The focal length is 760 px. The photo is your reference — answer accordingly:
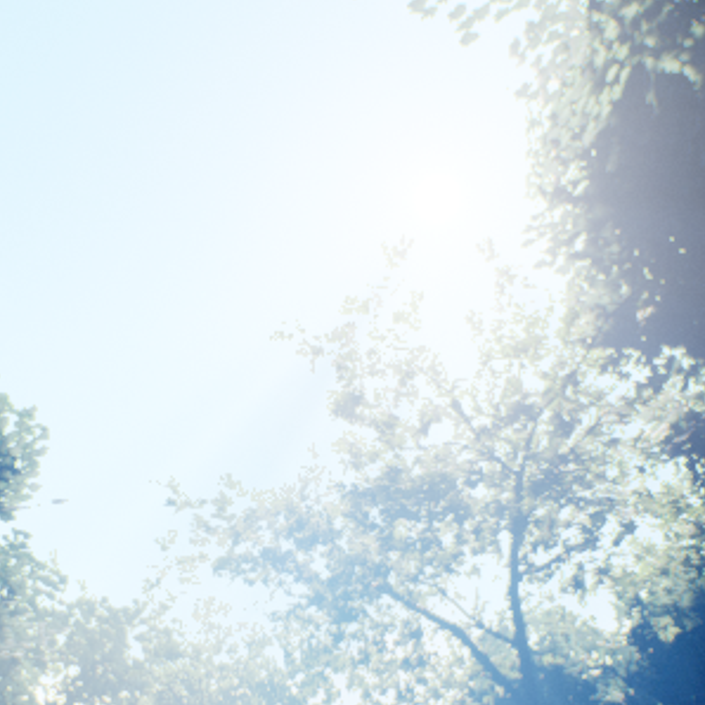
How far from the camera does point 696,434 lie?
3492cm

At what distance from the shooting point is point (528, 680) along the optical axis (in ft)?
92.1

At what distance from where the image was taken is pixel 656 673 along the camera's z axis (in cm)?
6789

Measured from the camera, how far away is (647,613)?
70122mm

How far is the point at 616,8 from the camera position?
38.5ft

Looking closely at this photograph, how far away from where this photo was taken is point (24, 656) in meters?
22.4

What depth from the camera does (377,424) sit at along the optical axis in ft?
94.6

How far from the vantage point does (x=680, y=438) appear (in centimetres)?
3400
